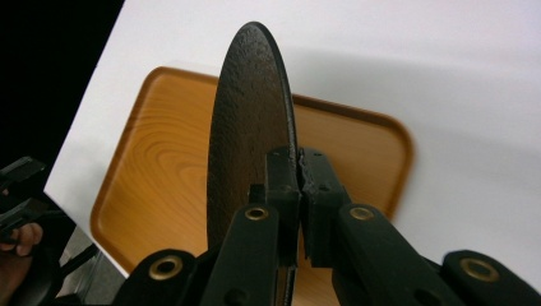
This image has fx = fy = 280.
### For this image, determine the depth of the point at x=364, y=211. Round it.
0.07 m

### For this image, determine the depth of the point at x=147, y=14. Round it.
0.48 m

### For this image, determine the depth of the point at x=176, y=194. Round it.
0.34 m

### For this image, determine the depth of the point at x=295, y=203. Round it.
0.08 m

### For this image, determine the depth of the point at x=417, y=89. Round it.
0.24 m

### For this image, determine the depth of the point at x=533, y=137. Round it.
0.19 m

